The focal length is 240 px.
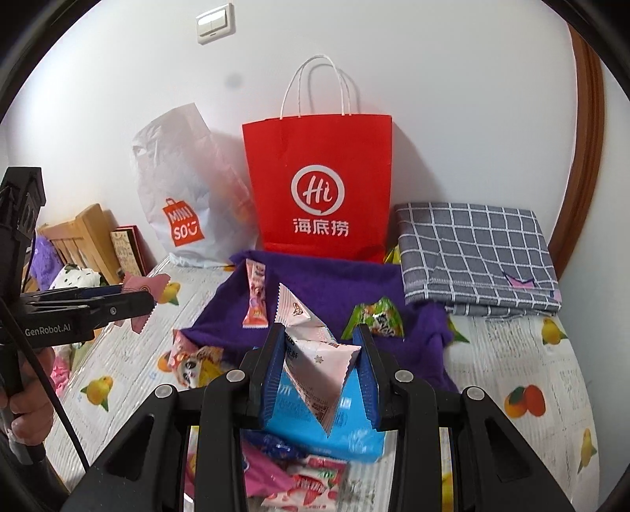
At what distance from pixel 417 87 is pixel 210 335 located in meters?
0.516

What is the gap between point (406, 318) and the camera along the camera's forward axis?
1.109ft

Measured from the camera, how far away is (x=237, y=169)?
470mm

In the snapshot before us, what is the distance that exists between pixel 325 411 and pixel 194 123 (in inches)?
17.35

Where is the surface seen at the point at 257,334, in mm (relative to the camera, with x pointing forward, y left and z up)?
(334, 92, -96)

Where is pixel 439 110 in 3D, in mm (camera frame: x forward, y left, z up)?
(329, -214, 285)

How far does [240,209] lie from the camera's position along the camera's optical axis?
43.1 cm

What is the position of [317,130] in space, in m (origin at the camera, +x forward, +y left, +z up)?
(0.306, 0.005, 0.196)

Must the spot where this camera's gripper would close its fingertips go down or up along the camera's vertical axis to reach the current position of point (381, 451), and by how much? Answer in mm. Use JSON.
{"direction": "down", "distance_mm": 120}

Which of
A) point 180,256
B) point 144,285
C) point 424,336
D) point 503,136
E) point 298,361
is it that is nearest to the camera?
point 298,361

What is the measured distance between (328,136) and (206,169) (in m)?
0.213

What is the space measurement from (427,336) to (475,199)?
32.4 cm

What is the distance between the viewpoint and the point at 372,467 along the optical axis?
18.4 cm

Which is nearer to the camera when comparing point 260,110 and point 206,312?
point 206,312

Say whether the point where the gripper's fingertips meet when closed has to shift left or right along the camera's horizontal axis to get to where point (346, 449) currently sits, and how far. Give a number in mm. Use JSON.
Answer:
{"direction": "right", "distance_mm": 21}

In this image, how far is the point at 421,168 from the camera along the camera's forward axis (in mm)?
411

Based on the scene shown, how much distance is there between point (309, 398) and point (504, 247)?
46.3 centimetres

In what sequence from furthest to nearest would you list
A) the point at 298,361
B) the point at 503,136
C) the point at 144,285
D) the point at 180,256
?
the point at 180,256, the point at 503,136, the point at 144,285, the point at 298,361

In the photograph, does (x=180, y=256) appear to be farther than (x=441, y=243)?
Yes

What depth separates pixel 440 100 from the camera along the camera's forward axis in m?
0.318

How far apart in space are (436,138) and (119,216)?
1002mm

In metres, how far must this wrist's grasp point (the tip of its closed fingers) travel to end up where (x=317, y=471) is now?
0.166

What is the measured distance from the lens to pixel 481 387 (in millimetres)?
237

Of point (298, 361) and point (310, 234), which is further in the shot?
point (310, 234)

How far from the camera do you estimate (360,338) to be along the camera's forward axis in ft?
0.348

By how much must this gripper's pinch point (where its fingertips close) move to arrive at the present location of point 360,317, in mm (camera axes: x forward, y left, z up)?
(199, -54, -31)

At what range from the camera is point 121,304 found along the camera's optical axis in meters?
0.123
